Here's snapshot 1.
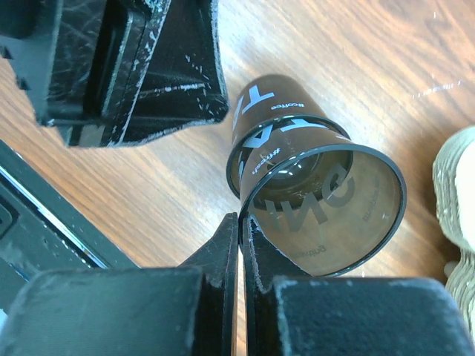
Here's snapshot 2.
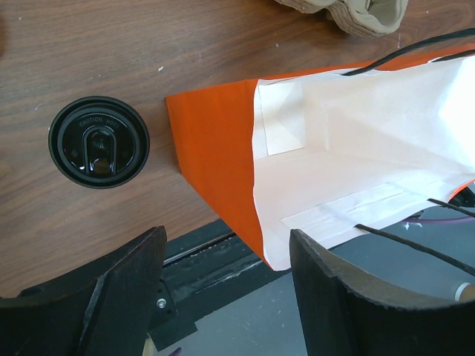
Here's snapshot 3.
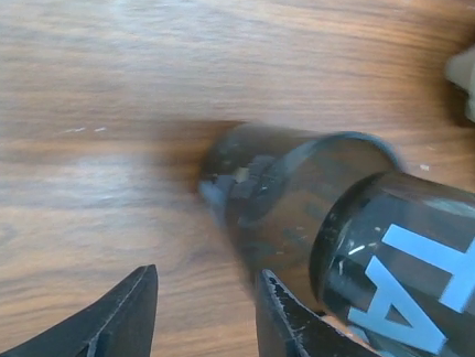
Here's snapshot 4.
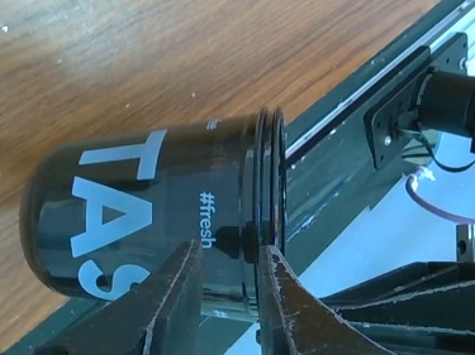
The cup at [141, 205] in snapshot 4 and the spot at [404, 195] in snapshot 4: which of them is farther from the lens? the spot at [404, 195] in snapshot 4
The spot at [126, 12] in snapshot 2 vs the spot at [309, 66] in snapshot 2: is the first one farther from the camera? no
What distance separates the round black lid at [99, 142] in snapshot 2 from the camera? about 267 millimeters
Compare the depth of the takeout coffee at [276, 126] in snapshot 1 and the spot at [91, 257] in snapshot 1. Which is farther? the spot at [91, 257] in snapshot 1
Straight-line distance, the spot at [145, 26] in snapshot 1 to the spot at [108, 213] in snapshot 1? about 264 millimeters
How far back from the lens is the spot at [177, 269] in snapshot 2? about 437 millimeters
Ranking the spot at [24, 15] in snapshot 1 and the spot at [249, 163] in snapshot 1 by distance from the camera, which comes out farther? the spot at [249, 163] in snapshot 1
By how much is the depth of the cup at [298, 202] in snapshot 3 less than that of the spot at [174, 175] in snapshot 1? 128 millimeters
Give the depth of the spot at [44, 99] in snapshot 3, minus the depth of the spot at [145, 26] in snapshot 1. 124 millimeters
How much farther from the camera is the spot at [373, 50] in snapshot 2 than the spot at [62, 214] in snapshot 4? 308 millimeters
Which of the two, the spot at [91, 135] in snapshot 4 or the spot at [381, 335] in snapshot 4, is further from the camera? the spot at [91, 135] in snapshot 4
